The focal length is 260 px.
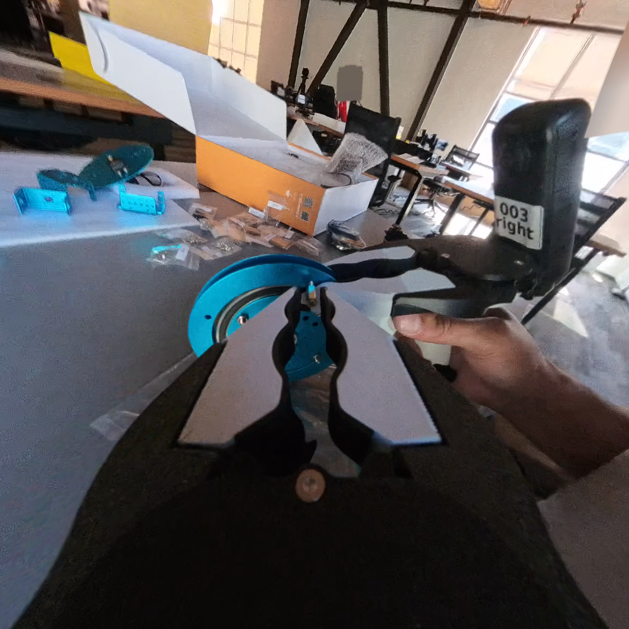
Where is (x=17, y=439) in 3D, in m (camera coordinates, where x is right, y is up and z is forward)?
(-0.176, -0.074, 0.156)

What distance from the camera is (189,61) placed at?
0.704 metres

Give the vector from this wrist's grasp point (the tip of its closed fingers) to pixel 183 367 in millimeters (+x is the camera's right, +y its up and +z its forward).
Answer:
(-110, -59, 69)

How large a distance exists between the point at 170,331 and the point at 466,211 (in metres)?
5.521

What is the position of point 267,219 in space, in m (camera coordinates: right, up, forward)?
(-0.087, 0.179, 0.494)

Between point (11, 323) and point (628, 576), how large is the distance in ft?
1.477

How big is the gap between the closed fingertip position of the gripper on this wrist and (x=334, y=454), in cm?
13.3

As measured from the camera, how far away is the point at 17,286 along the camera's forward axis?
23.7 cm

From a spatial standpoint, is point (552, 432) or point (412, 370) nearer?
point (412, 370)

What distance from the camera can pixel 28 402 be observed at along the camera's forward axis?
0.563 ft

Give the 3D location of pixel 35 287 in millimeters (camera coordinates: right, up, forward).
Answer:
(-255, 25, 242)

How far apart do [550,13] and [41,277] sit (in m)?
6.798

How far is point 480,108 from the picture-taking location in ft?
15.421

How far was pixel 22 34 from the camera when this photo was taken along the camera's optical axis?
11.258 ft

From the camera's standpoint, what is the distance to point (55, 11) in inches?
149.95

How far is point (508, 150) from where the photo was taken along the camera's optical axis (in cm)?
15.4

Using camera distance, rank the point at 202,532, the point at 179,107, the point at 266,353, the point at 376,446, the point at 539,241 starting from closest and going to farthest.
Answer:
the point at 202,532 → the point at 376,446 → the point at 266,353 → the point at 539,241 → the point at 179,107

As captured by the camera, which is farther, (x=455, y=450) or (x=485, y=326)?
(x=485, y=326)

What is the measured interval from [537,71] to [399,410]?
6685 mm

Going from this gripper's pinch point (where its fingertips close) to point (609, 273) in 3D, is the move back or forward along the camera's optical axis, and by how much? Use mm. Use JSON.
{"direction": "forward", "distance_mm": 4073}

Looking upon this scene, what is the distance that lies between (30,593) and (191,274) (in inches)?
10.42

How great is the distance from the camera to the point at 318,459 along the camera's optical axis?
0.196 metres

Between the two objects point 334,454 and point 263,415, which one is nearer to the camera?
point 263,415

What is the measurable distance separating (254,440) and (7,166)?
0.590 metres

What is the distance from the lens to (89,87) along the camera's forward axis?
948 mm

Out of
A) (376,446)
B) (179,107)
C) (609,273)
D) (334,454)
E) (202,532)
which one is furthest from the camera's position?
(609,273)

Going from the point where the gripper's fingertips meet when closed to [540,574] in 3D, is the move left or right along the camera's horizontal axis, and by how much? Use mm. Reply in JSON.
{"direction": "right", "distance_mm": 37}
